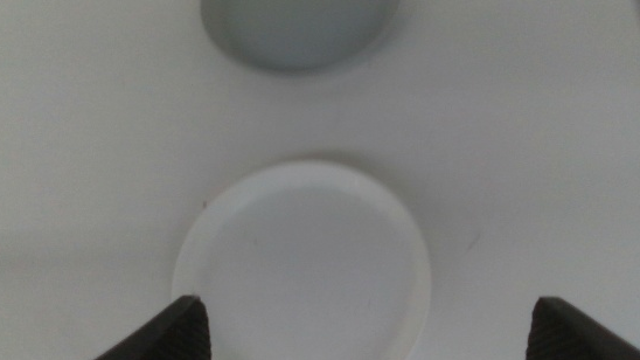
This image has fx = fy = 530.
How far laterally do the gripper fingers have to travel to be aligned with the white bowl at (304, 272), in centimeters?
3.6 to the left
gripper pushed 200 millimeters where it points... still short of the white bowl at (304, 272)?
yep
